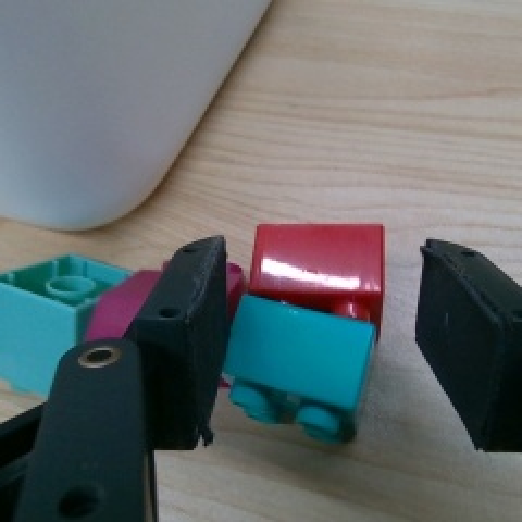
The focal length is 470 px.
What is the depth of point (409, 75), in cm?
18.0
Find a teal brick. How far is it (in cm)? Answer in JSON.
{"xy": [299, 359], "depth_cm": 8.8}
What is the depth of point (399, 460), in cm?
11.8
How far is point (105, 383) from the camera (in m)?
0.064
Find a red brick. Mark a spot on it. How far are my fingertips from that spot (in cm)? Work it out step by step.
Where the fingertips would meet: pixel (323, 297), depth ~ 11.2 cm
Red brick: pixel (318, 266), depth ~ 9.8 cm
Forward = object depth - fingertip depth = 9.8 - 11.2 = -1.4 cm
Right of the fingertips ~ -0.2 cm
Down from the fingertips ~ -0.7 cm
Total distance = sqrt(forward**2 + right**2 + down**2) = sqrt((-1.4)**2 + (-0.2)**2 + (-0.7)**2) = 1.6 cm
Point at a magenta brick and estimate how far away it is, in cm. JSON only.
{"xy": [120, 303], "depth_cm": 9.8}
